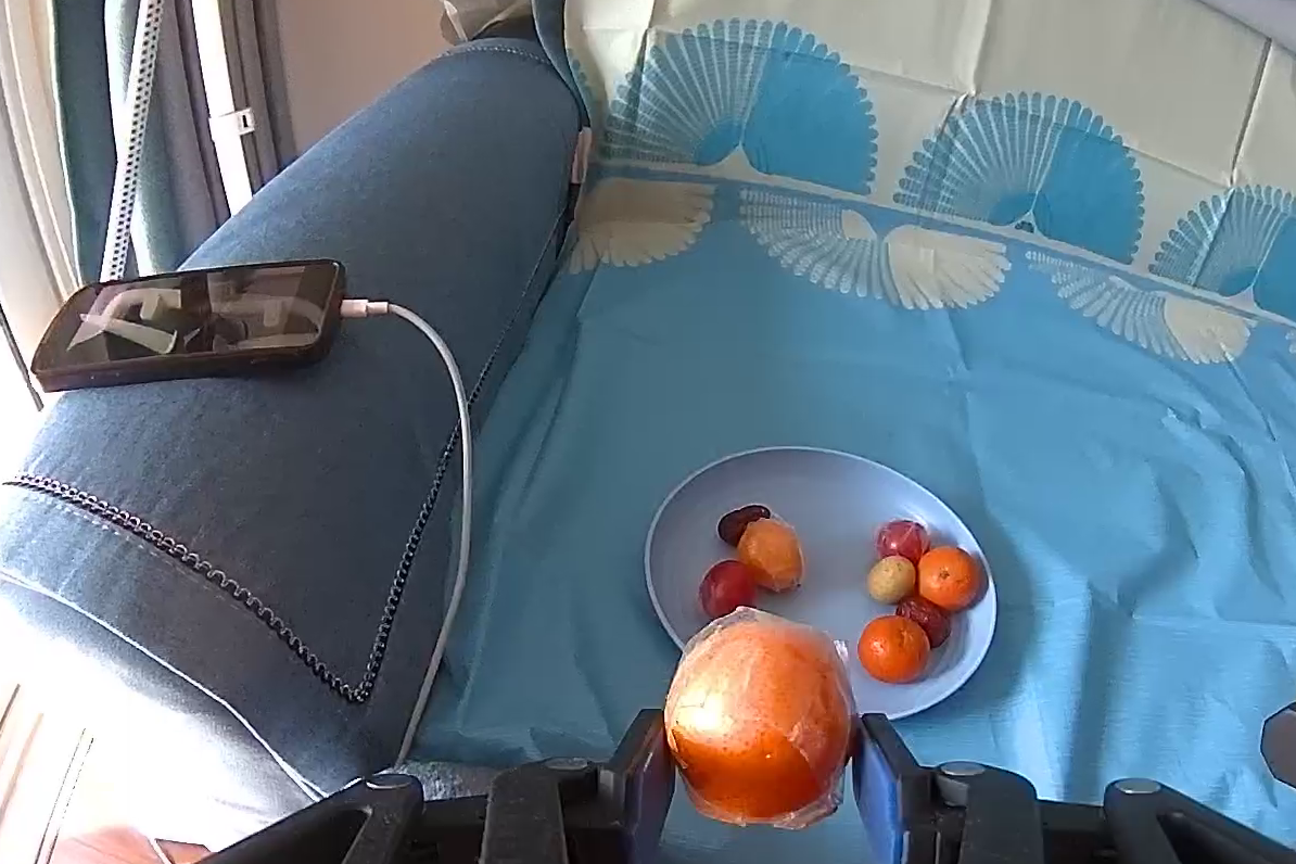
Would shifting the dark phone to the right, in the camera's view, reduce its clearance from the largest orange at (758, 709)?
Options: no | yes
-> yes
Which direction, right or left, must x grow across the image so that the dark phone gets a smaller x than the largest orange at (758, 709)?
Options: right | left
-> right
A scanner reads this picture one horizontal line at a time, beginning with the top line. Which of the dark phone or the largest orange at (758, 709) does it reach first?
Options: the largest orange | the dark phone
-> the dark phone
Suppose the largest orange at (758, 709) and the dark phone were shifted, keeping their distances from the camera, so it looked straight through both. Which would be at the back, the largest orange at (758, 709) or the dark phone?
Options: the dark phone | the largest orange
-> the dark phone
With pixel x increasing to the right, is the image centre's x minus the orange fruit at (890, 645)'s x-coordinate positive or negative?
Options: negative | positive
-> negative
